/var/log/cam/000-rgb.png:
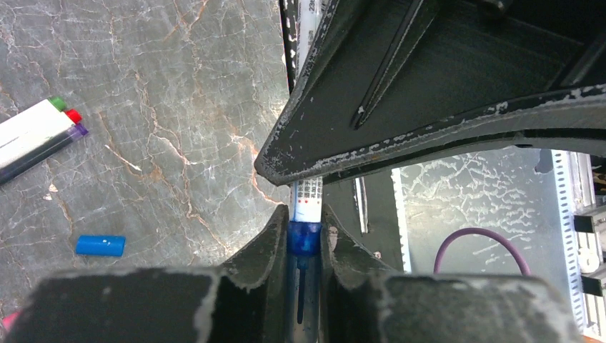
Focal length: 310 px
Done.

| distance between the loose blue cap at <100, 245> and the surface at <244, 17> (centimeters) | 24.6 |
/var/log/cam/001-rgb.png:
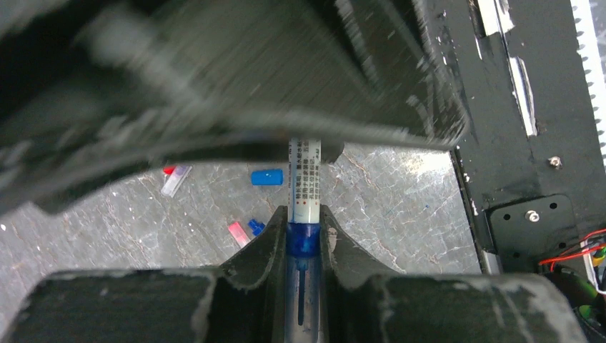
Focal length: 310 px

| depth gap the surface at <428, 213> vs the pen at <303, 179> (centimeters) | 20.5 |
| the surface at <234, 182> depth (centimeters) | 33.7 |
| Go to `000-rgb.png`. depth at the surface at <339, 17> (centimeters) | 9.1 |
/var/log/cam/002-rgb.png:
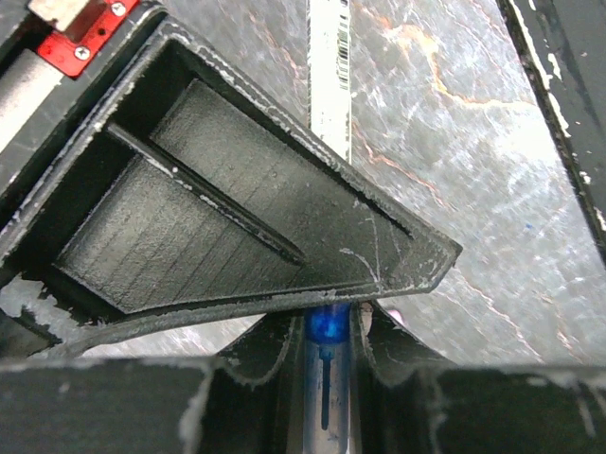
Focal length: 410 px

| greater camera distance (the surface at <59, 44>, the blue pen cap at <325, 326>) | blue pen cap at <325, 326> |
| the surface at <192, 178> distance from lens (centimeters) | 9.3 |
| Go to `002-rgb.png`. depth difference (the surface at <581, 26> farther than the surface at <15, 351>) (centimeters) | 12.8 |
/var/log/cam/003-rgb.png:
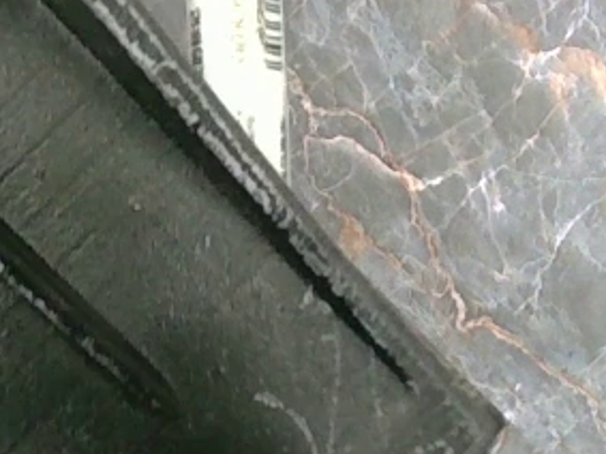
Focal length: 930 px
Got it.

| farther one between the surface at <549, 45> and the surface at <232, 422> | surface at <549, 45> |
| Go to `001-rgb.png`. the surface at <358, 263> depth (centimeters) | 8.0 |
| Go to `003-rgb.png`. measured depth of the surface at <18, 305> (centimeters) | 8.7 |
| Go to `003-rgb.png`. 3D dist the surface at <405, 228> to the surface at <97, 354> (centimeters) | 22.0 |
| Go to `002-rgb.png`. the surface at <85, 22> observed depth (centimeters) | 7.5 |
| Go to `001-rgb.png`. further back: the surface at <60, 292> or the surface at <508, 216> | surface at <508, 216> |
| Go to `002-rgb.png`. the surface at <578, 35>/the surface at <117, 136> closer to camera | surface at <117, 136> |
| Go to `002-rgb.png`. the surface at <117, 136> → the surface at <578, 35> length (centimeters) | 26.0 |
